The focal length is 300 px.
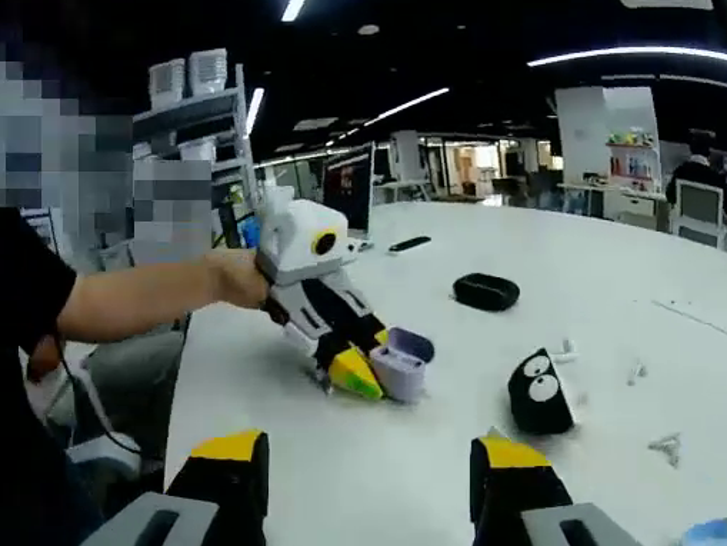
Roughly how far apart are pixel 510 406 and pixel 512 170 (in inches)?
233.31

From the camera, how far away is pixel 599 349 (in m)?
0.22

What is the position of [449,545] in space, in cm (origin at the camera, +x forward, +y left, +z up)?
(10.4, -4.4, -14.0)

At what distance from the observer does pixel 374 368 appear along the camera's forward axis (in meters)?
0.23

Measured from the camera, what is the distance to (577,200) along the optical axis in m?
3.21

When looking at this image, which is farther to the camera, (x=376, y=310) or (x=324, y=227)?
(x=376, y=310)

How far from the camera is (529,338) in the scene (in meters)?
0.27

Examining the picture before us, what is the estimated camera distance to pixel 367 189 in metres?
0.72

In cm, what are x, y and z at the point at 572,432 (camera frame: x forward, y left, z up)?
(15.0, -14.5, -10.8)

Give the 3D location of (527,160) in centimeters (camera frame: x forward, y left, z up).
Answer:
(482.3, -306.4, 218.9)

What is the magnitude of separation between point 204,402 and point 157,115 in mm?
2271

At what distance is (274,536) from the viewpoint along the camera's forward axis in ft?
0.40

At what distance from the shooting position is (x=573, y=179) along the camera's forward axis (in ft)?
12.88

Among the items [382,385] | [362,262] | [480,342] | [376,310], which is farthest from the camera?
[362,262]

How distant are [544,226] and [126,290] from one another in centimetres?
92.1

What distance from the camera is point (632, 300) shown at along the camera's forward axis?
0.28 m

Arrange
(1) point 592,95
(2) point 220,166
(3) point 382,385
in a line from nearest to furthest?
(3) point 382,385 → (2) point 220,166 → (1) point 592,95

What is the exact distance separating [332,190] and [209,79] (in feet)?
5.97

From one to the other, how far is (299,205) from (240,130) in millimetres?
2122

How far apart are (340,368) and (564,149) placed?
18.133ft

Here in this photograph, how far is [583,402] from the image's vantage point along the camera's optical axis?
0.554 ft

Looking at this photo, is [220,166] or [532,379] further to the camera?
[220,166]
